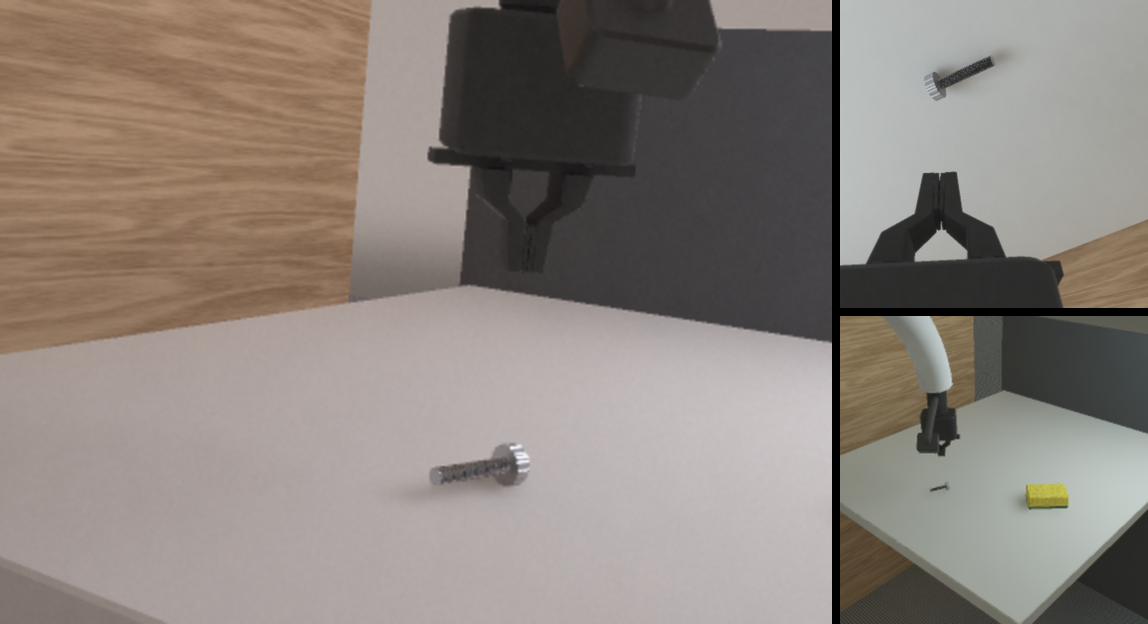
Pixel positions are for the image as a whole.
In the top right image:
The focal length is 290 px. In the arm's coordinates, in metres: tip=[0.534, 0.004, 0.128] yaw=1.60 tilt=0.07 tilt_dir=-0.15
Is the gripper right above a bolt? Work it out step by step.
Bolt: at (940, 84)
Going straight down, the gripper lands at: (945, 67)
Offset right in the image: about -0.003 m
Offset up in the image: about -0.006 m
Image right, in the arm's axes = (cos(yaw), sin(yaw)) = (cos(1.60), sin(1.60)) = (-0.029, 1.000)
Image up, in the arm's axes = (-sin(yaw), cos(yaw)) = (-1.000, -0.029)
Move = offset right * image right + offset up * image up = -0.003 * (-0.029, 1.000) + (-0.006) * (-1.000, -0.029) = (0.006, -0.003) m
Goal = tip + move = (0.534, 0.004) + (0.006, -0.003) = (0.540, 0.001) m
Length of the move = sqrt(0.006^2 + (-0.003)^2) = 0.007 m
Lined up (within 0.02 m)? 0.007 < 0.02, so yes
